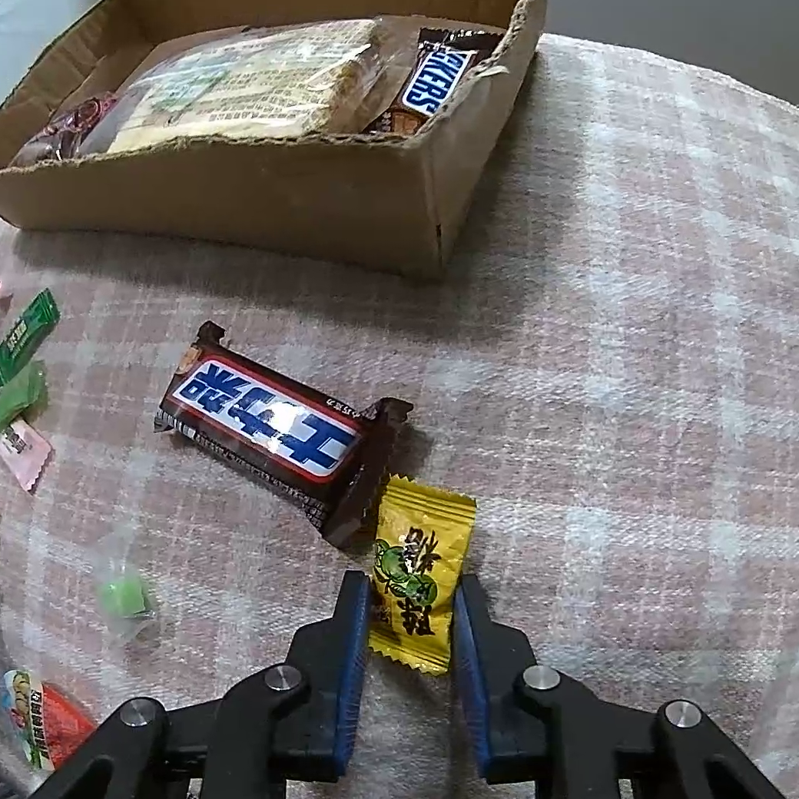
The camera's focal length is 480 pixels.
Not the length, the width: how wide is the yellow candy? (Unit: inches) 0.9
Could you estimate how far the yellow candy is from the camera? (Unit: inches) 4.3
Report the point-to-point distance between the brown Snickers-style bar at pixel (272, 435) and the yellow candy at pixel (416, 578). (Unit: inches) 2.0
